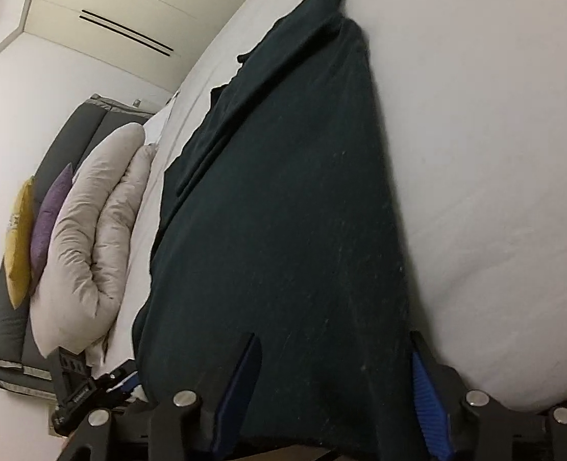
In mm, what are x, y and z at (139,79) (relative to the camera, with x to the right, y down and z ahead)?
(-1373, -1408, 2460)

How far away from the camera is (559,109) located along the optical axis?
7.6cm

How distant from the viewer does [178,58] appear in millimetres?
2349

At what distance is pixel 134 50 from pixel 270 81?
107.40 inches

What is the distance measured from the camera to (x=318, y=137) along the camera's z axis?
0.200 metres

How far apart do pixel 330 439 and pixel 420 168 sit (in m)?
0.127

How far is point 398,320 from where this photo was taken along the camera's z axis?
0.108m

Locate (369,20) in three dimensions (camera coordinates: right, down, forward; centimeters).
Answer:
(6.3, -17.4, 20.9)

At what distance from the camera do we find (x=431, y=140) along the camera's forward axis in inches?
4.95

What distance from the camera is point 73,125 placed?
1718 mm

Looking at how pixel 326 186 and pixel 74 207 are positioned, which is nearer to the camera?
pixel 326 186

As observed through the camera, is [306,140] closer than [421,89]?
No

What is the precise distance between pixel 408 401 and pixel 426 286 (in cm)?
4.5

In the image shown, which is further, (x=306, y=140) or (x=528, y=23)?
(x=306, y=140)

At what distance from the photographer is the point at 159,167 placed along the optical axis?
2.996 ft

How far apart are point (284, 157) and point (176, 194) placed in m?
0.275

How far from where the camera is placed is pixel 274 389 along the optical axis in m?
0.152
